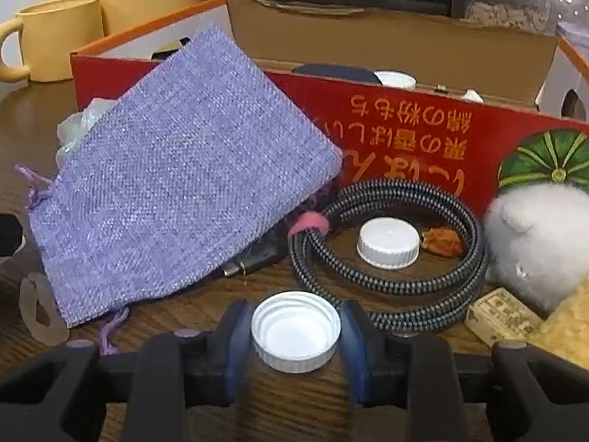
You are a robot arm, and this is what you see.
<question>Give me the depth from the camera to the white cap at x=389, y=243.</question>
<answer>224 mm</answer>
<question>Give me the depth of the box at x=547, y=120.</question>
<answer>208 mm</answer>
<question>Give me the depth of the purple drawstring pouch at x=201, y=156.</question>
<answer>218 mm</answer>
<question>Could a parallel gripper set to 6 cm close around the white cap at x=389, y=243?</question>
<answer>yes</answer>
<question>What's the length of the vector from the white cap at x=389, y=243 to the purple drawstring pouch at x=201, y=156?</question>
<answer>94 mm</answer>
